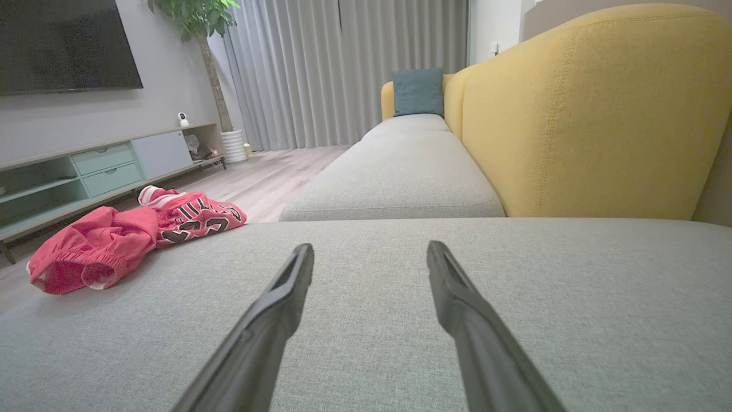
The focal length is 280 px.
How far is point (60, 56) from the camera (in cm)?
178.6
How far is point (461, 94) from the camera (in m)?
1.516
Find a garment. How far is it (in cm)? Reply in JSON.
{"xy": [90, 255], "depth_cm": 35.1}
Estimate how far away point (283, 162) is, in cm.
312.7
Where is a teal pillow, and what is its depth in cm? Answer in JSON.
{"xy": [418, 83], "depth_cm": 255.6}
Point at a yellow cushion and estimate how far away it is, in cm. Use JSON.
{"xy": [598, 103], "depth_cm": 44.2}
